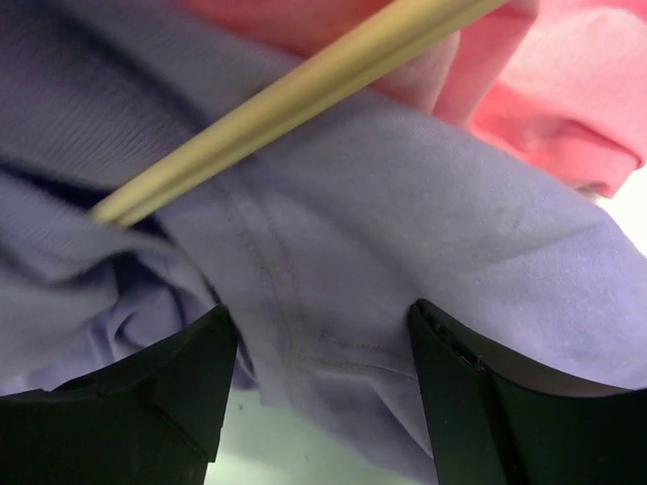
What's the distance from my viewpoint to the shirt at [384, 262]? about 0.13 meters
